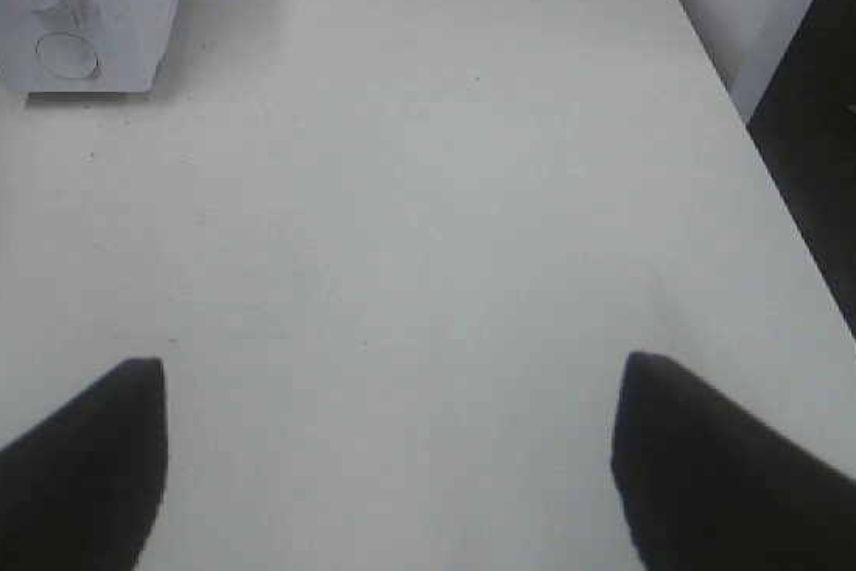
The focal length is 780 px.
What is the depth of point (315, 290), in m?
0.425
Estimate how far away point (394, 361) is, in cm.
39.5
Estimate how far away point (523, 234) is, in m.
0.455
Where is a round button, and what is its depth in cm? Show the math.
Position in the image: (66, 53)
Endpoints: (38, 56), (97, 56)
Span in the image = 97 - 38 = 59 px
Actual span: about 3.6 cm
Distance from the camera = focal length * actual span / span in the image = 780 * 3.6 / 59 = 47.6 cm
